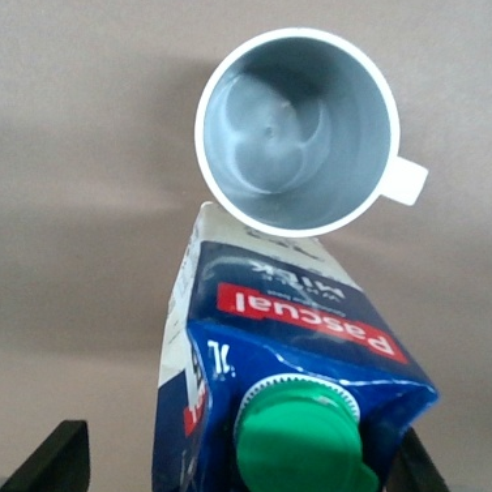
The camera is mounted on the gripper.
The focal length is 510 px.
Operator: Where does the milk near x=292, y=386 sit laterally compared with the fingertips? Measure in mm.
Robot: 16mm to the right
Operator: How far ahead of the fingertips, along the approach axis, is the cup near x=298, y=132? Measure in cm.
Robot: 14.3cm
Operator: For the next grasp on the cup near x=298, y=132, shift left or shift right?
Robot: right
